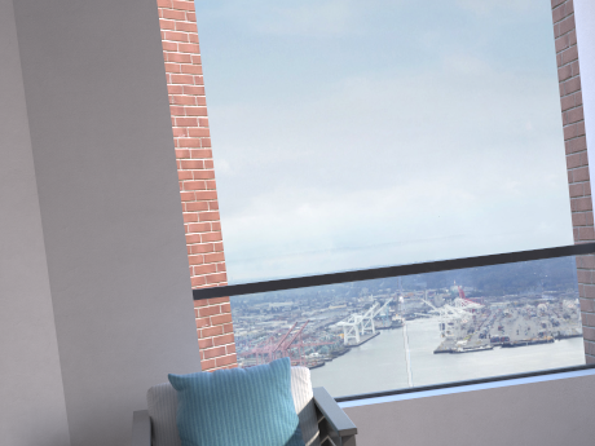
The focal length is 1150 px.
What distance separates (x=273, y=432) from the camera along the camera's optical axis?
432cm

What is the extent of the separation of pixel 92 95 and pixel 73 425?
1.40 metres

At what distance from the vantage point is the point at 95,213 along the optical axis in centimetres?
487

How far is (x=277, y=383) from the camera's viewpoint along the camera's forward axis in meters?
4.42

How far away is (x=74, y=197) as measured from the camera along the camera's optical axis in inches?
191

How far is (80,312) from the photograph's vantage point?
4.85 metres

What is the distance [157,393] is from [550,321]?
2.00m

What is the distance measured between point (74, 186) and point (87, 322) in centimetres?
57

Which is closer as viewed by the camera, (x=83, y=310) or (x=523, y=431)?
(x=83, y=310)

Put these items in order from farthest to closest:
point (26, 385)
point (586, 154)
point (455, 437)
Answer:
point (586, 154) > point (455, 437) > point (26, 385)

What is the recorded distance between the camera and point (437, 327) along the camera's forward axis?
539 centimetres

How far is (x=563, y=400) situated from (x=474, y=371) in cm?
44

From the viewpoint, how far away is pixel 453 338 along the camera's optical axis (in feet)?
17.7

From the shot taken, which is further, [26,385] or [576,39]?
[576,39]

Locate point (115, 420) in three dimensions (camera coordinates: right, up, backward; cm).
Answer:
(-77, -84, -485)

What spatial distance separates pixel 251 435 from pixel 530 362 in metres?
1.72

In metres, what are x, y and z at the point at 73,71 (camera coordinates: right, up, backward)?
(-0.93, 0.62, -4.88)

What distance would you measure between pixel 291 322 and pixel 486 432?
3.39 feet

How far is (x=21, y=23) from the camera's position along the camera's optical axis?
191 inches

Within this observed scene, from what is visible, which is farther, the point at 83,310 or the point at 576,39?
the point at 576,39

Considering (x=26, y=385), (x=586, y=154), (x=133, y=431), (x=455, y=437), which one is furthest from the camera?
(x=586, y=154)

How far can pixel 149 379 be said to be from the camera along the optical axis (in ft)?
16.0

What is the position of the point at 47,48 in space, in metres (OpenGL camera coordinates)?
(-1.04, 0.72, -4.87)
